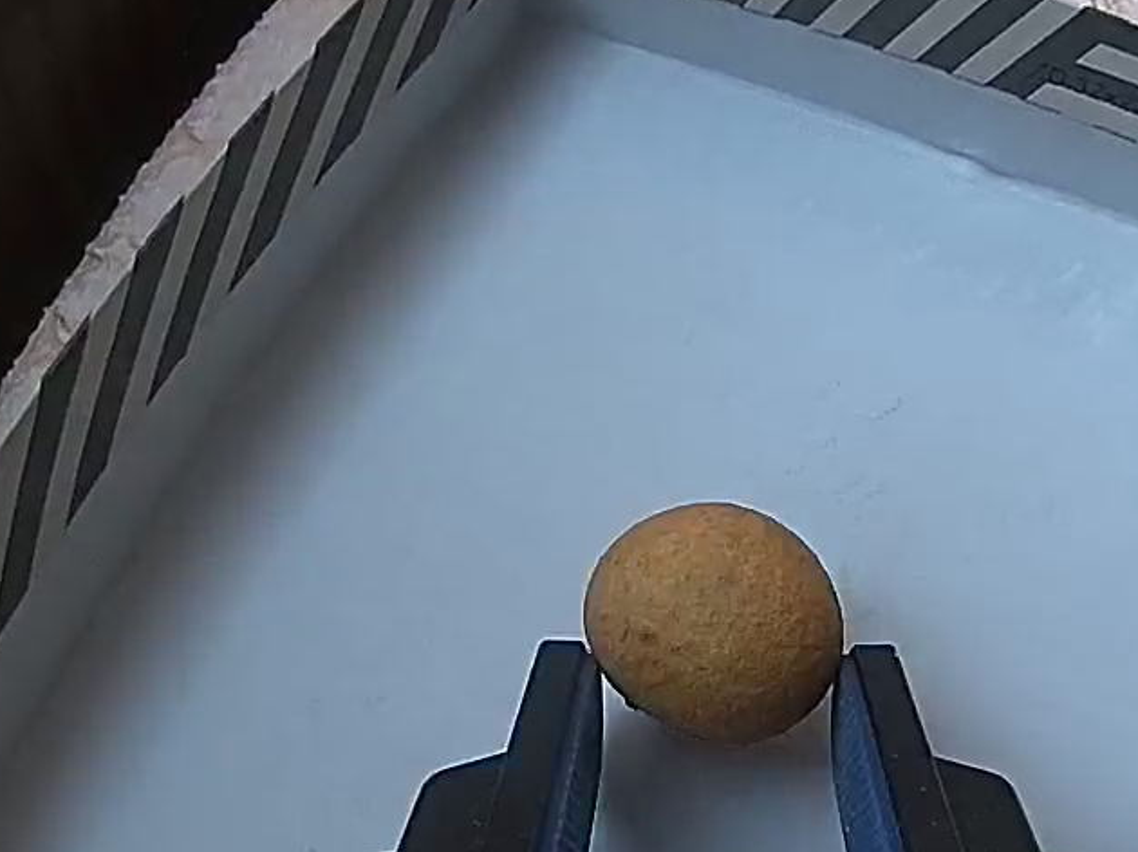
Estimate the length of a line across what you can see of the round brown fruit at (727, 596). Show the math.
True size ≈ 2.4 cm
Opposite edges: (664, 722), (767, 517)
Apparent size = √((767 - 664)² + (722 - 517)²) = 229 px
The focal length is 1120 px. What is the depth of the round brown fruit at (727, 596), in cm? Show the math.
Distance from the camera = focal length · true size / apparent size = 1120 · 2.4 / 229 = 11.7 cm
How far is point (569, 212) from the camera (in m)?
0.175
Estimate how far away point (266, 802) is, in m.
0.129
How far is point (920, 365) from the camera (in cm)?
16.1
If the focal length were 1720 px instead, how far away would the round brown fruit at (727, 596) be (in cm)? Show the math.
Distance from the camera = focal length · true size / apparent size = 1720 · 2.4 / 229 = 18.0 cm
